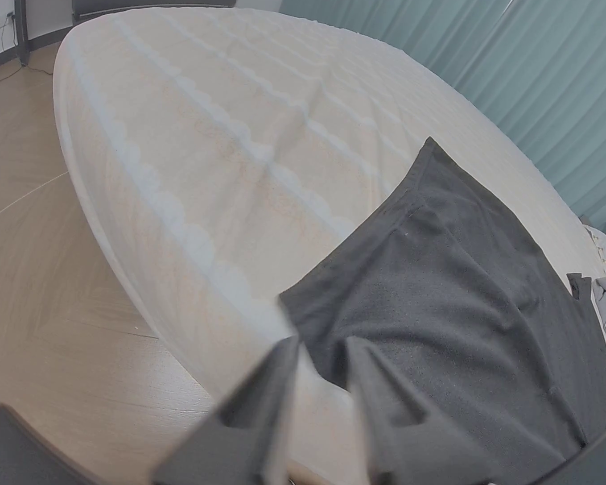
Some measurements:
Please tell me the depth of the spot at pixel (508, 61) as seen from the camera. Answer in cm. 80.1
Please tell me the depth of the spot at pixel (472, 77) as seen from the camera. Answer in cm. 100.2
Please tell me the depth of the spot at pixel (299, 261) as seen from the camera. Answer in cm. 13.2
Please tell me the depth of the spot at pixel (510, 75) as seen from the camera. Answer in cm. 84.0
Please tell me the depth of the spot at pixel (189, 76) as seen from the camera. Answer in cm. 18.3
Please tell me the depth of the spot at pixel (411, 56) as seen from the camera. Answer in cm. 116.6
